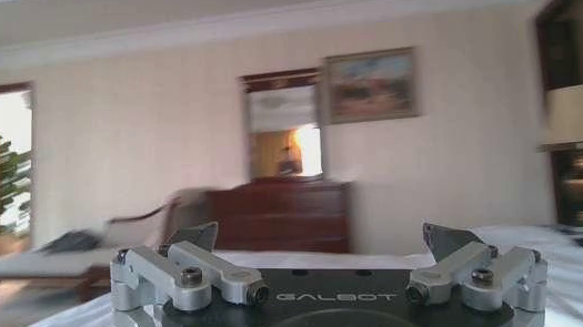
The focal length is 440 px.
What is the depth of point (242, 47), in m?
3.93
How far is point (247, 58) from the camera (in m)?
3.92
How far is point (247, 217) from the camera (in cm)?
332.6
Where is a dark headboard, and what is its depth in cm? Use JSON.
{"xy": [274, 214], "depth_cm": 328.6}
